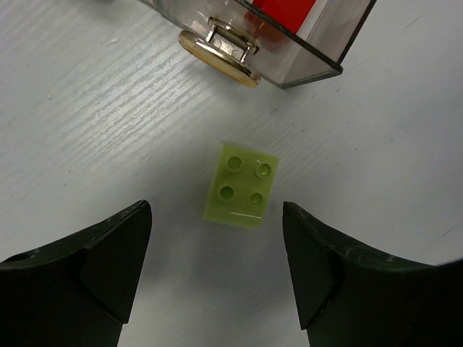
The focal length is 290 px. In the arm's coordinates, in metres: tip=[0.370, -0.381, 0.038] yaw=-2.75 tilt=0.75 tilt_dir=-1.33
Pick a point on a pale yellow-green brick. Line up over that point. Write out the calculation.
Pale yellow-green brick: at (242, 184)
Spot straight below the gripper: (215, 205)
Error right in the picture ≈ 0.014 m
Error up in the picture ≈ 0.011 m
Picture right, in the arm's axes = (cos(yaw), sin(yaw)) = (cos(-2.75), sin(-2.75)) = (-0.924, -0.382)
Picture up, in the arm's axes = (-sin(yaw), cos(yaw)) = (0.382, -0.924)
Move = error right × picture right + error up × picture up = 0.014 × (-0.924, -0.382) + 0.011 × (0.382, -0.924) = (-0.009, -0.016) m
New position = tip + move = (0.370, -0.381) + (-0.009, -0.016) = (0.361, -0.397) m
Distance to move = √((-0.009)² + (-0.016)²) = 0.018 m
Lined up before moving (within 0.02 m)? 0.018 < 0.02, so yes
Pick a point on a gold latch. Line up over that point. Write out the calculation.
Gold latch: at (221, 53)
Spot straight below the gripper: (215, 205)
Error right in the picture ≈ 0.000 m
Error up in the picture ≈ 0.070 m
Picture right, in the arm's axes = (cos(yaw), sin(yaw)) = (cos(-2.75), sin(-2.75)) = (-0.924, -0.382)
Picture up, in the arm's axes = (-sin(yaw), cos(yaw)) = (0.382, -0.924)
Move = error right × picture right + error up × picture up = 0.000 × (-0.924, -0.382) + 0.070 × (0.382, -0.924) = (0.027, -0.065) m
New position = tip + move = (0.370, -0.381) + (0.027, -0.065) = (0.397, -0.446) m
Distance to move = √(0.027² + (-0.065)²) = 0.070 m
Lined up before moving (within 0.02 m)? 0.070 ≥ 0.02, so no
